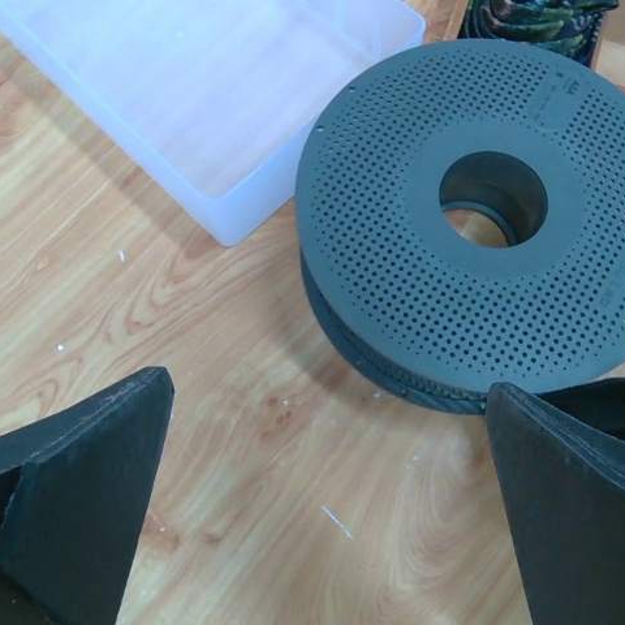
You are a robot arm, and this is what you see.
- I need the translucent white tray at (203, 78) at the black perforated plastic spool. Do I move it left or right in the picture?
(A) right
(B) left
- (A)
- In the camera image, is the translucent white tray at (203, 78) up or down from the black perforated plastic spool?
(A) up
(B) down
- (A)
- If the gripper picked up the translucent white tray at (203, 78), would it bring it closer to the camera or farther from the camera to place it at the black perforated plastic spool?
(A) farther
(B) closer
- (B)
